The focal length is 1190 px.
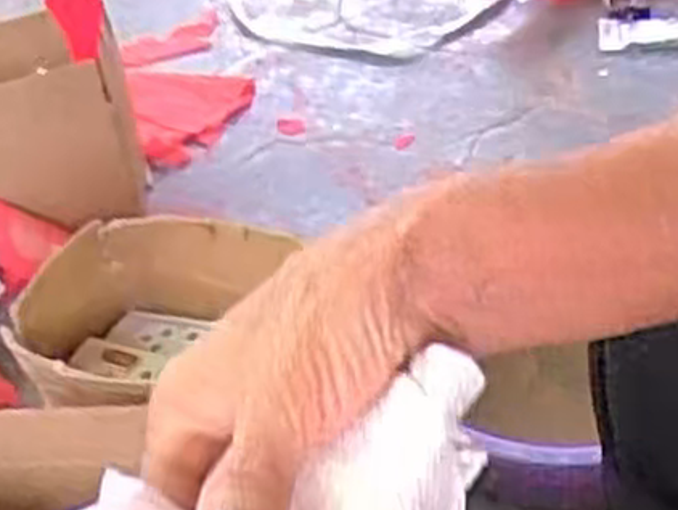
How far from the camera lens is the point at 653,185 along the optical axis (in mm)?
351

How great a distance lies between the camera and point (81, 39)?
39.79 inches

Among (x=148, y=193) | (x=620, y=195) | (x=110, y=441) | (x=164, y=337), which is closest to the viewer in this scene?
(x=620, y=195)

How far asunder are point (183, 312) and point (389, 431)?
0.584 m

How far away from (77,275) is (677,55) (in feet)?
2.369

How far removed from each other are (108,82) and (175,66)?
0.269m

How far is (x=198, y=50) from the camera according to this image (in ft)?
4.412

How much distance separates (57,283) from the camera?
0.876 meters

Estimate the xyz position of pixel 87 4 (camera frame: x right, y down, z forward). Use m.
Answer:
(-0.210, -0.210, 0.997)

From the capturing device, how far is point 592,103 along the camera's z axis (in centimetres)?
123.7

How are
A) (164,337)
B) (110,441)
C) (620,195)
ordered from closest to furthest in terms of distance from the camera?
(620,195), (110,441), (164,337)

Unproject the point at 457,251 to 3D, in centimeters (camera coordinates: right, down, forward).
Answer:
(3.5, -0.1, 34.7)

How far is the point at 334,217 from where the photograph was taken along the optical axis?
114.7 cm

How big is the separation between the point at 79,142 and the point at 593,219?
768mm

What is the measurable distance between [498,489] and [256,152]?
488 millimetres

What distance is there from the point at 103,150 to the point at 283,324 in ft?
2.551

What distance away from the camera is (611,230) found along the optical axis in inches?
13.76

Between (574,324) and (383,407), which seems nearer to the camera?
(383,407)

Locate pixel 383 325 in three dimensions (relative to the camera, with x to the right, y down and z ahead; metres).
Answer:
(0.012, 0.020, 0.332)

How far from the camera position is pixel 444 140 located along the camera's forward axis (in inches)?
47.49

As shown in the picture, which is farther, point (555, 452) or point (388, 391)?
point (555, 452)

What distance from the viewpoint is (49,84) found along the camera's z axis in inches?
39.70
